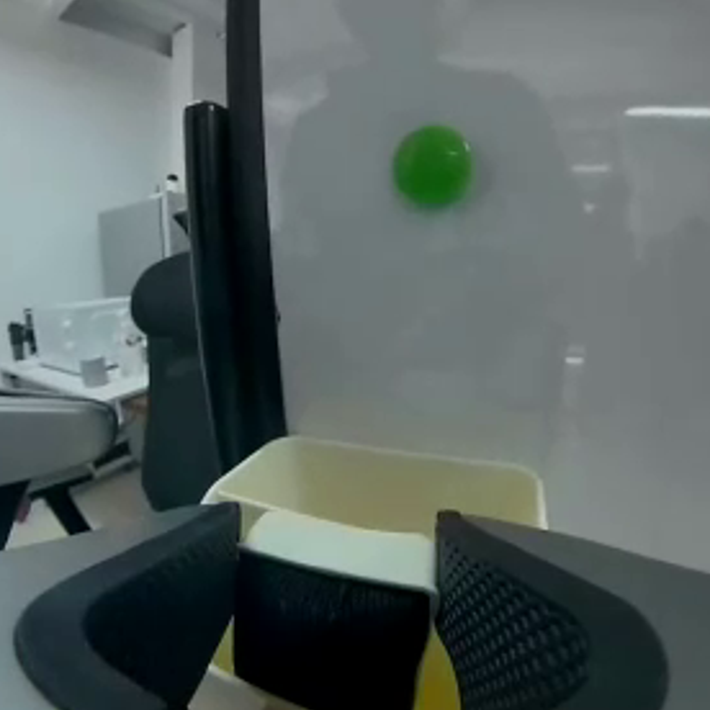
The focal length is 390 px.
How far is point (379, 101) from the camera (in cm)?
15.2
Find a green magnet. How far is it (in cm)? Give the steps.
Location: (430, 163)
Edge pixels: (389, 167), (474, 167)
Size in the image = 474 - 389 = 85 px
Physical size ≈ 3.3 cm
Depth = focal length × physical size / size in the image = 390 × 3.3 / 85 = 15.1 cm
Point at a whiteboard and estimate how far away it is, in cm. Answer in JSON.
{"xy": [680, 173], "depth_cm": 11.1}
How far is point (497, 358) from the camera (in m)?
0.15
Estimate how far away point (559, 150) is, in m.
0.13
